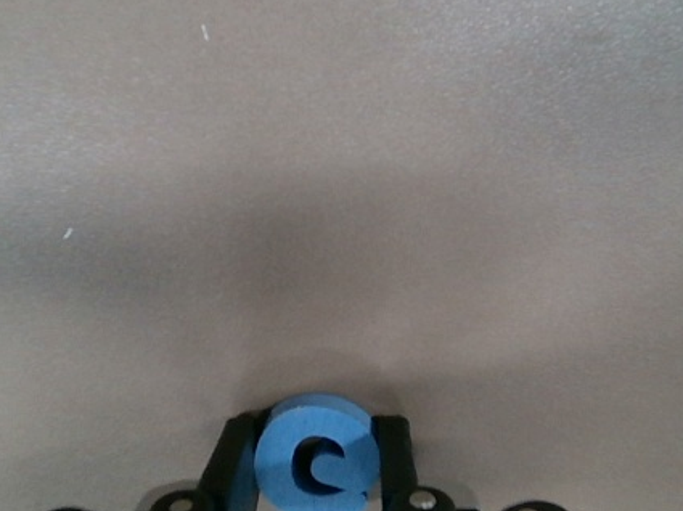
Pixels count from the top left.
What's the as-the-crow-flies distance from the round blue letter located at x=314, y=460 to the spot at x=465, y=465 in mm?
39
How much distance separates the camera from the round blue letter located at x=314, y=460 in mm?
151
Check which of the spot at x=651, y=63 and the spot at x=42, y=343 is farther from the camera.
spot at x=42, y=343
